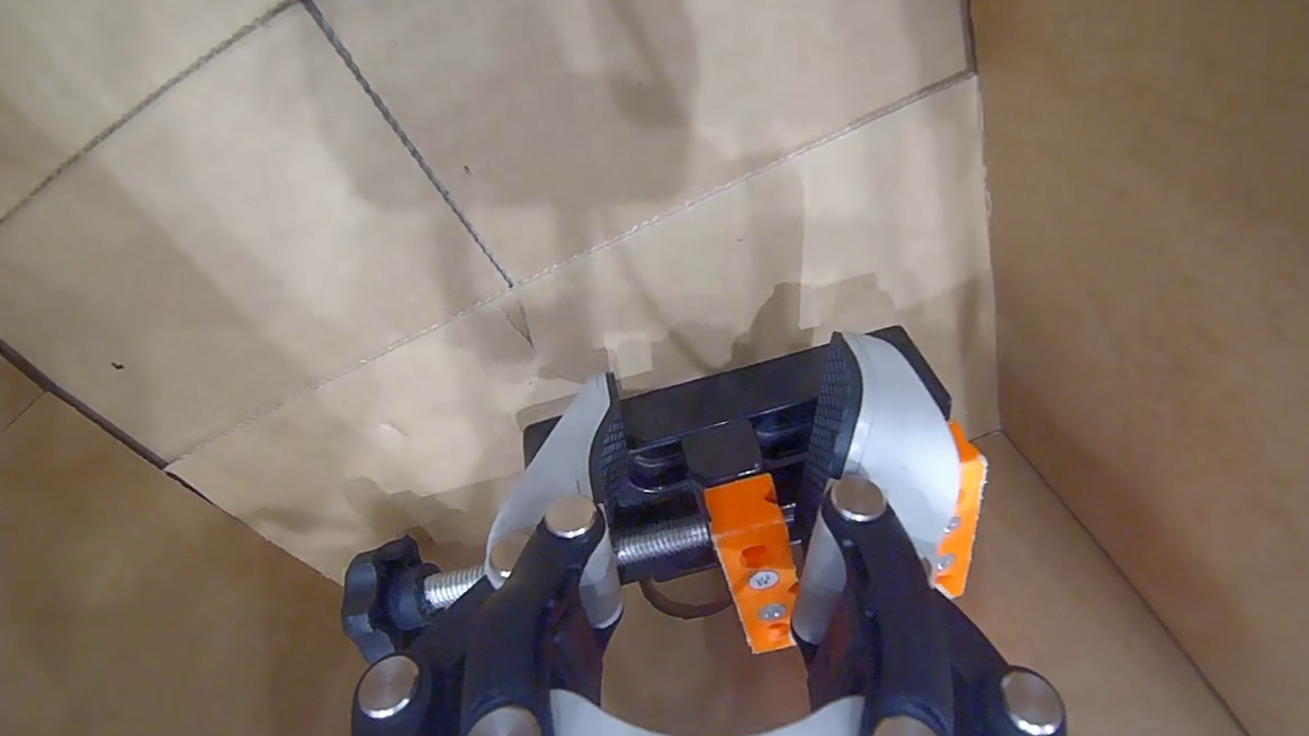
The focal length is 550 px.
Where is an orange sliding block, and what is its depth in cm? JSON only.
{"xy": [747, 529], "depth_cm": 12.0}
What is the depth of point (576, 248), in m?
0.127
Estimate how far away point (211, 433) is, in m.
0.133
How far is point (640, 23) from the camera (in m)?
0.103
